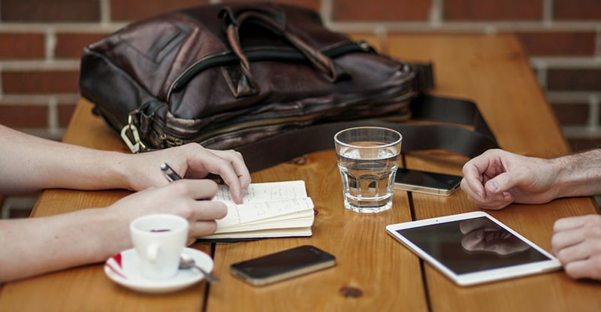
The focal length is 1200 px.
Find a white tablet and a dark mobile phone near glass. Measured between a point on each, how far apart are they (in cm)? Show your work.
White tablet: at (473, 247), depth ≈ 125.0 cm
Dark mobile phone near glass: at (282, 265), depth ≈ 121.0 cm
Offset across the image ≈ 19.9 cm
Depth offset = 125.0 − 121.0 = 4.0 cm
Distance = √(offset across the image² + depth offset²) = √(19.9² + 4.0²) = 20.3 cm
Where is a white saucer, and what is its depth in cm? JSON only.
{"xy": [140, 283], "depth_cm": 114.8}
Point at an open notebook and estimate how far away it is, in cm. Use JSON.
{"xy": [266, 212], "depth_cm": 130.2}
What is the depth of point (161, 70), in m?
1.536
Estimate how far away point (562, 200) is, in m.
1.402
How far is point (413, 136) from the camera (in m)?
1.601
